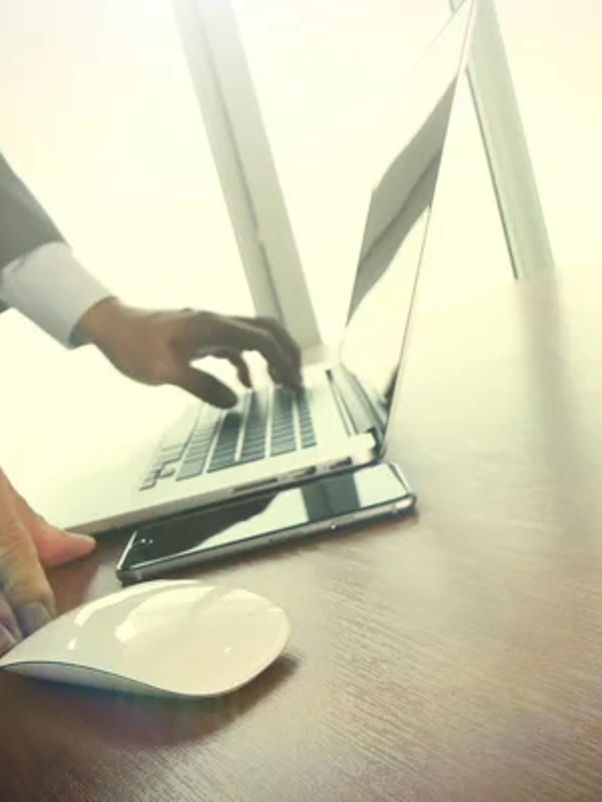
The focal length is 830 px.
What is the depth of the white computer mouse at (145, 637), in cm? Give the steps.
Endpoints: (24, 639), (279, 657)
Real span ≈ 12.1 cm
Span in the image = √((279 − 24)² + (657 − 639)²) = 256 px
Depth = focal length × real span ÷ span in the image = 830 × 12.1 ÷ 256 = 39.2 cm
